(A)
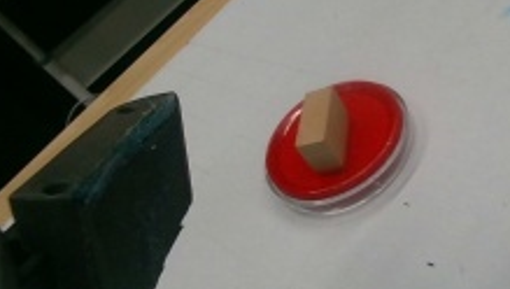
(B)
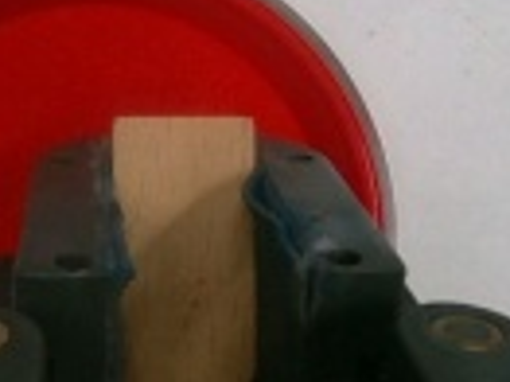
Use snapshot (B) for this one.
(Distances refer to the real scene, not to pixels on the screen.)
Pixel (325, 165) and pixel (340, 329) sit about 1 in from each other.
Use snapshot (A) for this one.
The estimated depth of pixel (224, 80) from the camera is 15 in.
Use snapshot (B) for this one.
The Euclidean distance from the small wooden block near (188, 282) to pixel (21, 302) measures 1 in.
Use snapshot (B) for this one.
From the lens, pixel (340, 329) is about 3 in away.
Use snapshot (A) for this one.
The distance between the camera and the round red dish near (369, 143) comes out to 9 in.
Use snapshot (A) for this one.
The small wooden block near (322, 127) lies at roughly 9 in from the camera.
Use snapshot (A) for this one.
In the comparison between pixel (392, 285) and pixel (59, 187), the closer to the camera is pixel (59, 187).
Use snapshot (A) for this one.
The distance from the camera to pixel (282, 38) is 15 in.
